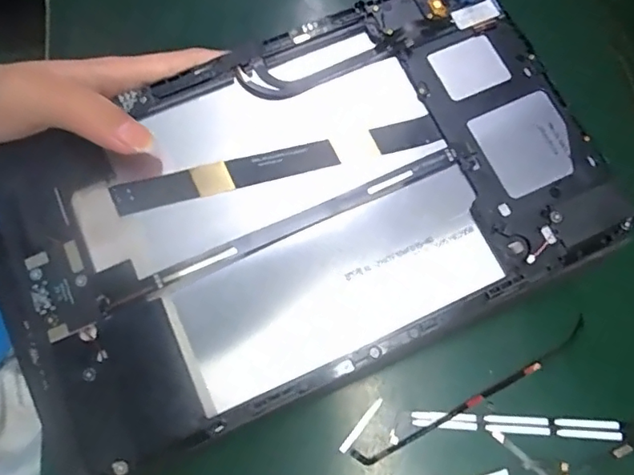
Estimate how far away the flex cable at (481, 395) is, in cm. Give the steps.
Endpoints: (355, 460), (582, 327)
True size ≈ 13.3 cm
Apparent size = √((582 - 355)² + (460 - 327)²) = 263 px
Focal length ≈ 530 px
Depth = focal length × true size / apparent size = 530 × 13.3 / 263 = 26.8 cm
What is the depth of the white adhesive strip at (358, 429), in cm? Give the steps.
Endpoints: (381, 398), (341, 452)
True size ≈ 3.3 cm
Apparent size = √((381 - 341)² + (452 - 398)²) = 67 px
Depth = focal length × true size / apparent size = 530 × 3.3 / 67 = 26.1 cm
